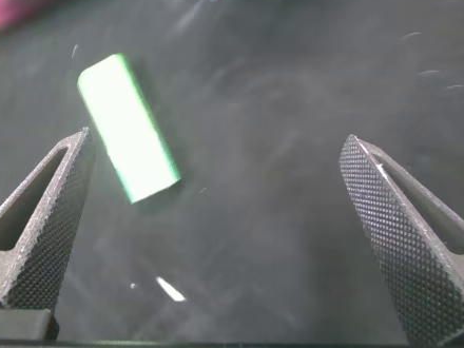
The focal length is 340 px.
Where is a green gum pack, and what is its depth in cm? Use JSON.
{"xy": [129, 128], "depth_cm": 19.5}
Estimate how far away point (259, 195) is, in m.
0.201
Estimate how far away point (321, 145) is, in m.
0.197
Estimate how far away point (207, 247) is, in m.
0.206
